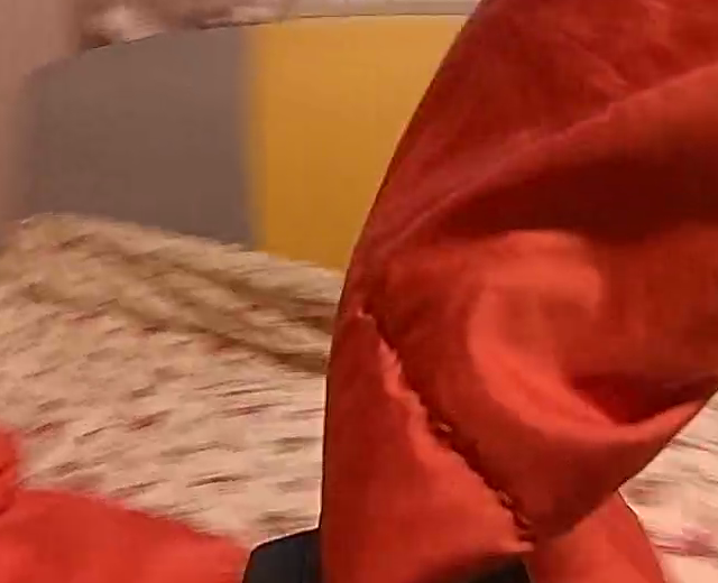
Q: depth of the spot at column 712, row 582 relative to the spot at column 496, row 515, how much more
A: My estimate is 9.5 in.
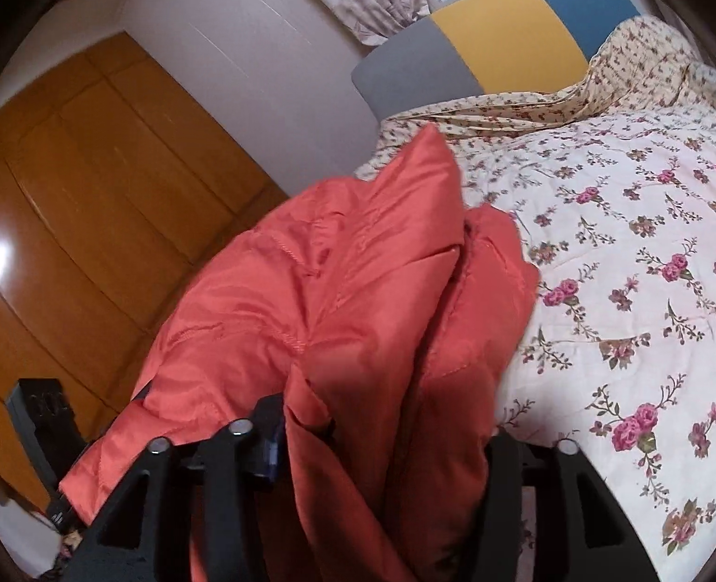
Q: depth of the spot at column 577, row 286 relative to the spot at column 369, row 413, how much more
A: My estimate is 3.4 in.
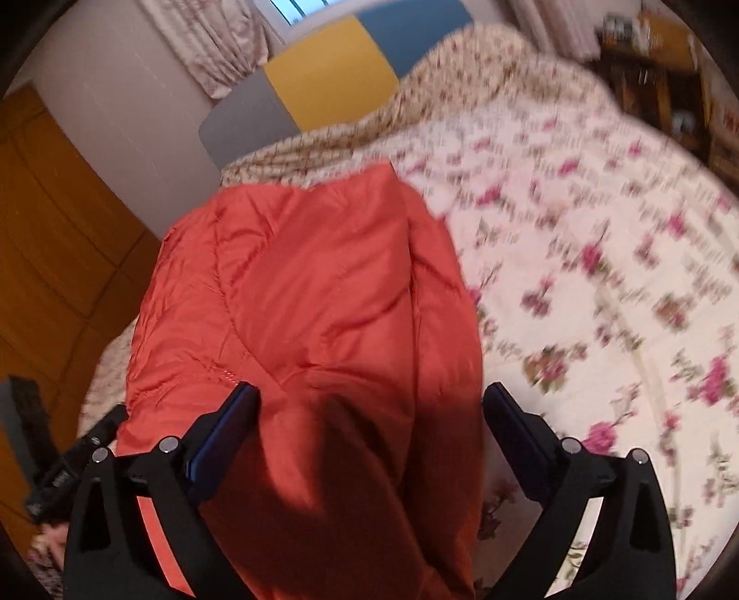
Q: depth of the spot at column 311, row 120 relative to the spot at column 462, row 142, how much more
A: My estimate is 20.0 in.
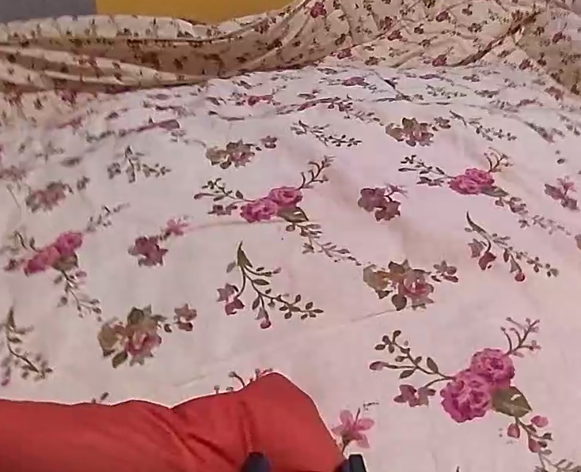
Q: depth of the spot at column 383, row 187 relative to the spot at column 291, row 300, how much more
A: My estimate is 2.1 in.
